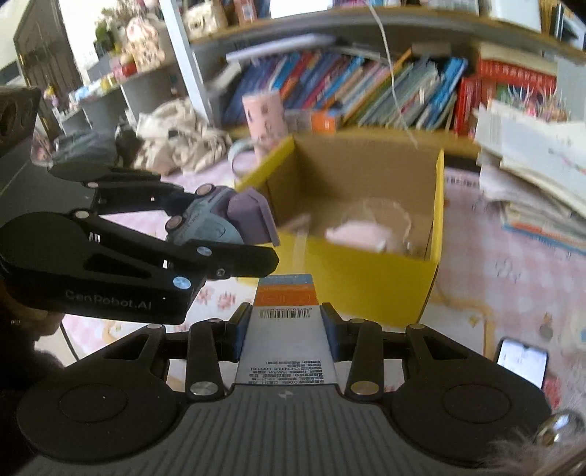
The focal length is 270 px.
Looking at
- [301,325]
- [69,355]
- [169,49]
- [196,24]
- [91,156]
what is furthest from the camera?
[91,156]

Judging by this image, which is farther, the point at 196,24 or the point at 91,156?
the point at 91,156

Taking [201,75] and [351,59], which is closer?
[351,59]

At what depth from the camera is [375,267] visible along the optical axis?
22.8 cm

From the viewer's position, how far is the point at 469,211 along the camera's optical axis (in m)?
0.383

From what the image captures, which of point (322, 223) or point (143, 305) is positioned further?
point (322, 223)

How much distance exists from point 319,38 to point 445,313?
0.543 m

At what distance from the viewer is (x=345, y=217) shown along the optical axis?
16.61 inches

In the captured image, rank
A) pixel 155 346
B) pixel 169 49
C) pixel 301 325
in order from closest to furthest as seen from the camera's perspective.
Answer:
pixel 155 346
pixel 301 325
pixel 169 49

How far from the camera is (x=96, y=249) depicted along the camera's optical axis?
0.279 feet

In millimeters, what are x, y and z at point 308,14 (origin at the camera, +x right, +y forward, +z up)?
(51, 401, 459)

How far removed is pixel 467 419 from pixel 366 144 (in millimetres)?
384

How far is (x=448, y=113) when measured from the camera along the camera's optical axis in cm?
48.6

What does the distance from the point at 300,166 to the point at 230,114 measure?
0.417 metres

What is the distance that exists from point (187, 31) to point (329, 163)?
1.696 feet

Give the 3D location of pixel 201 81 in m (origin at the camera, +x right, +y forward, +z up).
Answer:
(-0.221, 0.621, 0.438)

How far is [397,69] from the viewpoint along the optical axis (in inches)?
18.17

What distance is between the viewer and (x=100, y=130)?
2.305 ft

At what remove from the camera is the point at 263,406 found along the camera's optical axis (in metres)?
0.050

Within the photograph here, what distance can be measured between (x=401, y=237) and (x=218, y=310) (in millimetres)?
275

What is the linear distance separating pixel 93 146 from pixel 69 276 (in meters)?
0.808

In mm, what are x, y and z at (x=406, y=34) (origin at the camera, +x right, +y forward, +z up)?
(291, 455, 494)

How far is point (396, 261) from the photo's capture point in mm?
211
